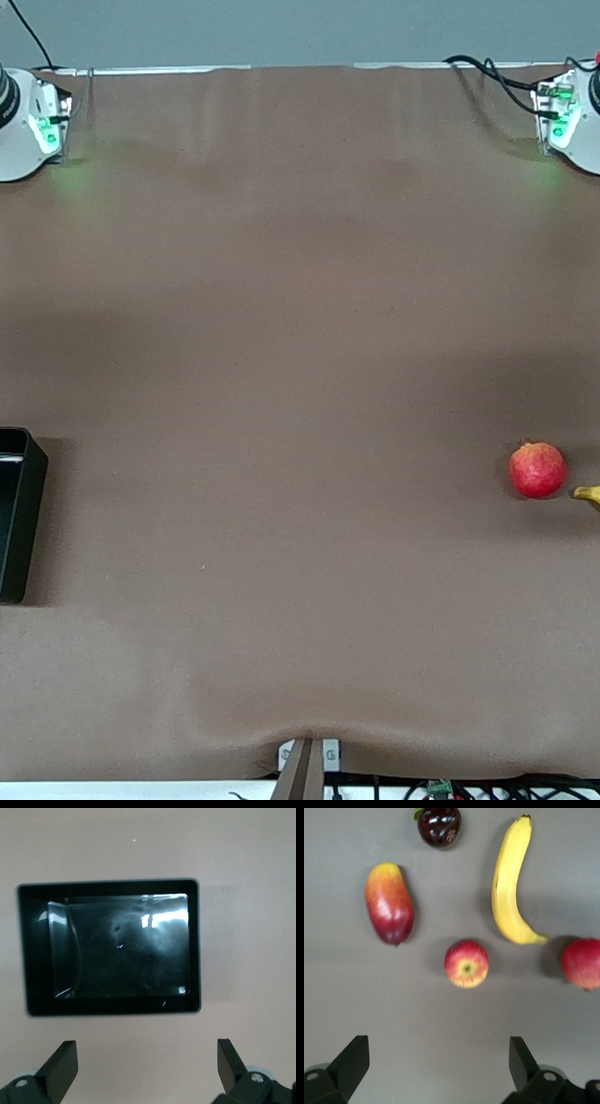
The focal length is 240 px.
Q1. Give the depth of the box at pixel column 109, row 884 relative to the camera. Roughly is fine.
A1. 441 millimetres

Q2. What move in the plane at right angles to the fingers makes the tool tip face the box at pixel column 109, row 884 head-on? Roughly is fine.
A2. left by 86 millimetres; up by 161 millimetres

